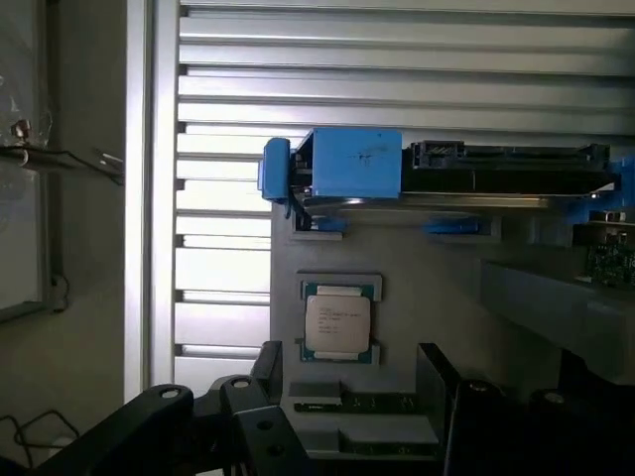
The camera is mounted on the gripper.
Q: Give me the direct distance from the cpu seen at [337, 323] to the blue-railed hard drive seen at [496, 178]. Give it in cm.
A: 16.2
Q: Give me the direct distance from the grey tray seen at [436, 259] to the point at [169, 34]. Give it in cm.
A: 24.1
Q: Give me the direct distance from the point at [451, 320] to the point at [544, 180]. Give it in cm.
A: 16.8
